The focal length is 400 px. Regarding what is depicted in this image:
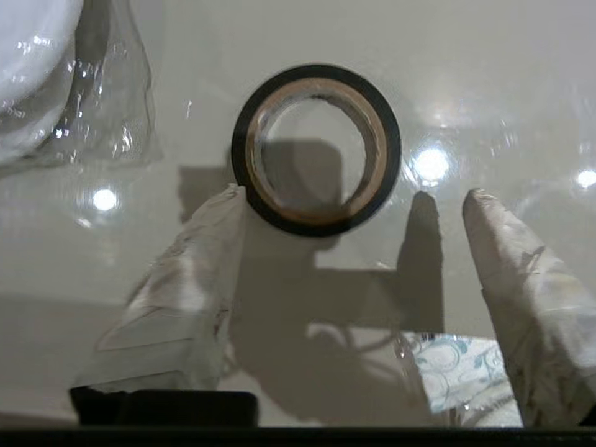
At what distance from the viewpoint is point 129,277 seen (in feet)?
1.289

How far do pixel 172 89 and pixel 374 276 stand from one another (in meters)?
0.244

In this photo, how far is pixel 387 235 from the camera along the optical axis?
13.70 inches

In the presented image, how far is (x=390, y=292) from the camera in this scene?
354 mm

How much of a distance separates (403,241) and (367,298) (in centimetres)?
6.2

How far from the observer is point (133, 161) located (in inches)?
14.89

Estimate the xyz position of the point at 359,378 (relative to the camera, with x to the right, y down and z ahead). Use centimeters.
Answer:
(5.8, 14.4, 37.0)

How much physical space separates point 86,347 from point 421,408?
1.086ft

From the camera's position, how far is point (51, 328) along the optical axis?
0.413 m

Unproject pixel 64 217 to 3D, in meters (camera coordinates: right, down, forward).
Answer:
(-0.222, -0.006, 0.396)

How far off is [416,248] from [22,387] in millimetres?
420

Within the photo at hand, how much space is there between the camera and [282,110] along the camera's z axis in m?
0.341

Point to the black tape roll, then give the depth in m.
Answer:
(316, 148), 0.345 m

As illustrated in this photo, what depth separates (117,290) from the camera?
39.7 cm

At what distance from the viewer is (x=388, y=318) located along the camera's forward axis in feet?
1.173
